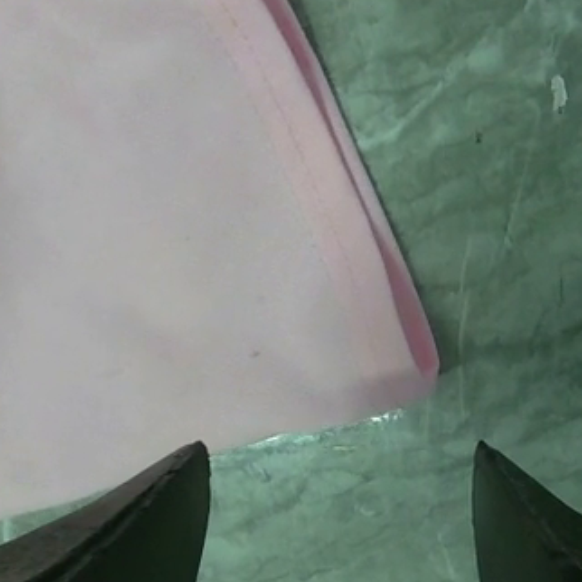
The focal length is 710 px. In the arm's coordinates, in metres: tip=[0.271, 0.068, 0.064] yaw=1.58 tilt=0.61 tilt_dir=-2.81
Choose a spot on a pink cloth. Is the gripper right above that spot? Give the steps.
Pink cloth: at (82, 237)
Going straight down, the gripper lands at: (388, 386)
Gap right in the image ≈ -0.091 m
Gap up in the image ≈ 0.041 m
Image right, in the arm's axes = (cos(yaw), sin(yaw)) = (cos(1.58), sin(1.58)) = (-0.009, 1.000)
Image up, in the arm's axes = (-sin(yaw), cos(yaw)) = (-1.000, -0.009)
Move = gap right * image right + gap up * image up = -0.091 * (-0.009, 1.000) + 0.041 * (-1.000, -0.009) = (-0.040, -0.091) m
Goal = tip + move = (0.271, 0.068) + (-0.040, -0.091) = (0.231, -0.023) m
Distance to move = sqrt((-0.040)^2 + (-0.091)^2) = 0.099 m
Lined up (within 0.02 m)? 0.099 >= 0.02, so no
